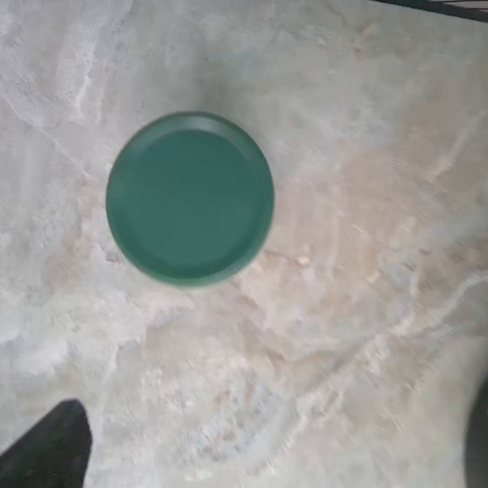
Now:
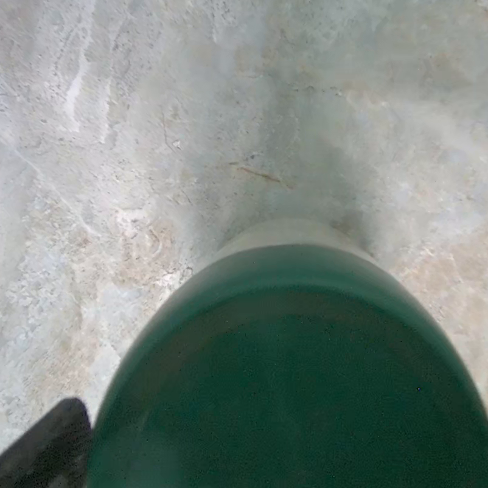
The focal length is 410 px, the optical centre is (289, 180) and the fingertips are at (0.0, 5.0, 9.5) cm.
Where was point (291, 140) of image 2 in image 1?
[212, 118]
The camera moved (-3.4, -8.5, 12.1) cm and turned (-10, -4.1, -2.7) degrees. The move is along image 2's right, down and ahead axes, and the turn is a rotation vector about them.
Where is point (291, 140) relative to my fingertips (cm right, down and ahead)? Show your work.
Same point in image 1: (212, 118)
Lens distortion: small
Without the rotation = (212, 118) rotated by (10, 4.1, 2.7) degrees = (244, 40)
Disparity in y = 40 - 140 = -100 px
Pixels from centre = 40 - 180 = -140 px
Depth = (focal length * move down - pixels from centre * move ahead) / disparity = (410 * (-8.5) - (-140) * 12.1) / (-100) = (-3485 - (-1694)) / (-100) = -1791 / (-100) = 17.9 cm
Right of the camera = (x - centre x) * depth / focal length = (291 - 289) * 17.9 / 410 = 0.1 cm
Down from the camera = (y - centre y) * depth / focal length = (140 - 180) * 17.9 / 410 = -1.7 cm
From the fingertips = (right, down, depth) - fingertips = (0.1, -1.7, 17.9) - (0.0, 5.0, 9.5) = (0.1, -6.7, 8.4) cm
Between the fingers? no
